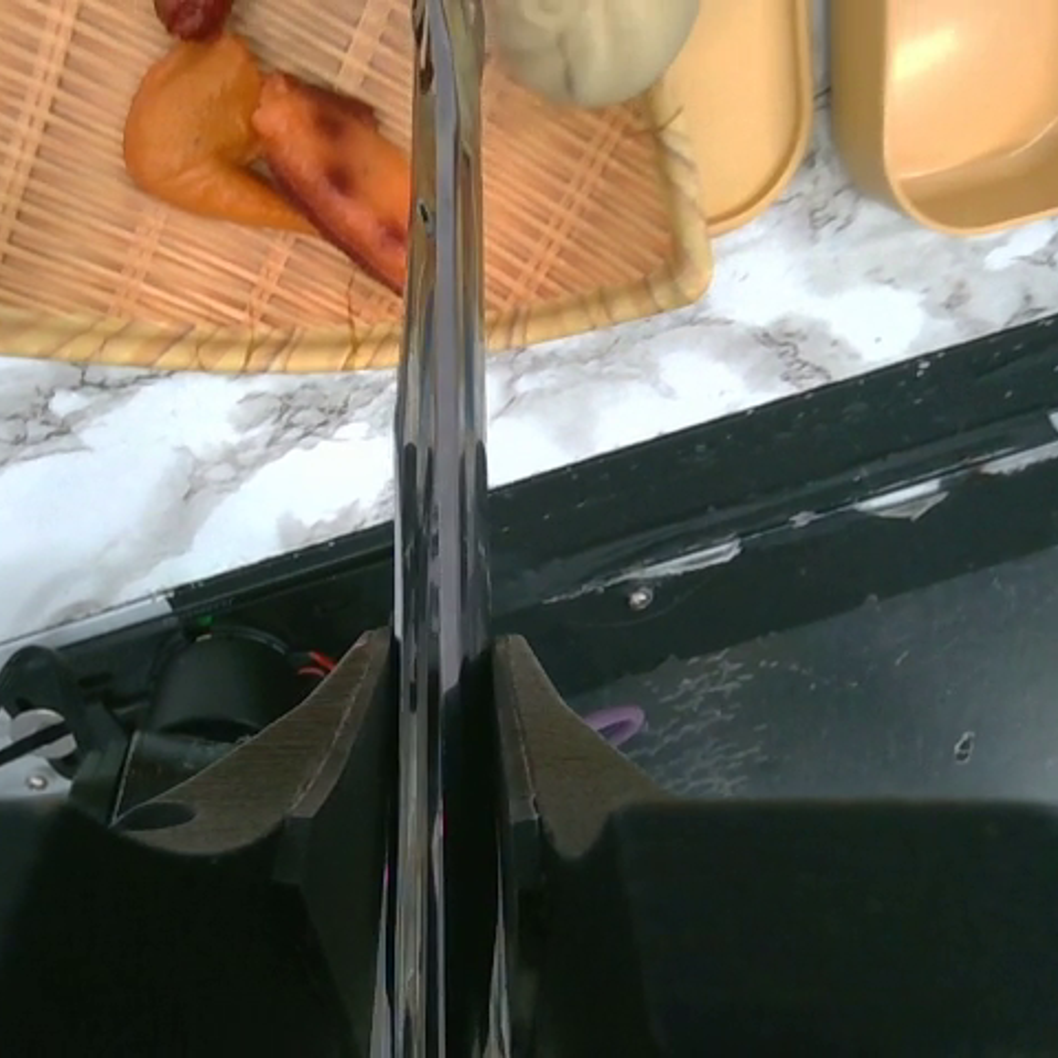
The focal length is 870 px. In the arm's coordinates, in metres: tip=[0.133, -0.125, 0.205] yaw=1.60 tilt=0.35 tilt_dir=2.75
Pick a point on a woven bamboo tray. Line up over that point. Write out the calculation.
Woven bamboo tray: at (69, 265)
Where the gripper would land: (446, 648)
Offset right in the picture: about -0.098 m
Offset up in the picture: about 0.028 m
Picture right, in the arm's axes = (cos(yaw), sin(yaw)) = (cos(1.60), sin(1.60)) = (-0.029, 1.000)
Picture up, in the arm's axes = (-sin(yaw), cos(yaw)) = (-1.000, -0.029)
Move = offset right * picture right + offset up * picture up = -0.098 * (-0.029, 1.000) + 0.028 * (-1.000, -0.029) = (-0.025, -0.099) m
New position = tip + move = (0.133, -0.125) + (-0.025, -0.099) = (0.108, -0.224) m
Distance to move = sqrt((-0.025)^2 + (-0.099)^2) = 0.102 m
Lined up before the move (within 0.02 m)? 0.102 >= 0.02, so no
